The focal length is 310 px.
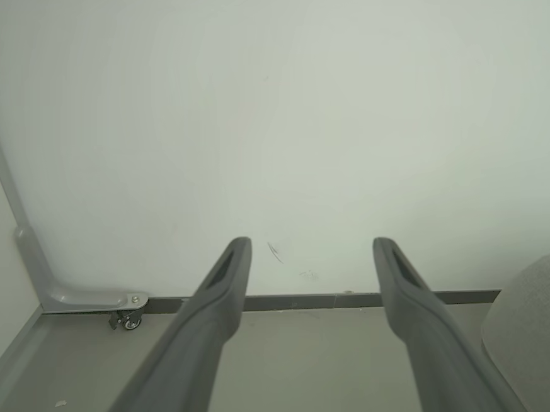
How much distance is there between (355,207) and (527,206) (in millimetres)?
448

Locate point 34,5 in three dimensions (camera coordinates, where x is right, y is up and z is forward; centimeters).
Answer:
(-39.0, 32.7, 54.6)

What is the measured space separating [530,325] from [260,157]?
0.587 m

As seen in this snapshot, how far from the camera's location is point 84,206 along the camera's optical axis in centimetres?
69.2

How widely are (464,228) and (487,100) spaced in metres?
0.311

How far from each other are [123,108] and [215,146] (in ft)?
0.570

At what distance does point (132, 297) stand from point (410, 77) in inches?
30.58

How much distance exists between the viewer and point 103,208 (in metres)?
0.695

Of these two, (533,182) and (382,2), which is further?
(533,182)

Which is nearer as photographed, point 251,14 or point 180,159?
point 251,14

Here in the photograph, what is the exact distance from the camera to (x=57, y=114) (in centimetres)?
61.7

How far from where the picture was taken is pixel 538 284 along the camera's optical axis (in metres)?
0.454

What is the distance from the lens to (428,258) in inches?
29.68

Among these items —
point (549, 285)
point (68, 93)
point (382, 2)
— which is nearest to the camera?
point (549, 285)

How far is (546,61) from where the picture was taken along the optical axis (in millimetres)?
539

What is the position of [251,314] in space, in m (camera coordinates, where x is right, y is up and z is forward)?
(-0.061, -0.286, 0.802)

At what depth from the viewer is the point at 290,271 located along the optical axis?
76.9cm

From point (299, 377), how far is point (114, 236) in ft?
1.681

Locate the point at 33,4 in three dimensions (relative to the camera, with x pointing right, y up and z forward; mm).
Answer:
(-391, 329, 546)

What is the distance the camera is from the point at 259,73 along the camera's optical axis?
0.580m

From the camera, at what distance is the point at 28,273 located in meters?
0.693

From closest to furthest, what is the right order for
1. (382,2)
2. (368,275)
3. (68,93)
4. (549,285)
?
(549,285) < (382,2) < (68,93) < (368,275)

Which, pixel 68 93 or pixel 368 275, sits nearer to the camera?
pixel 68 93
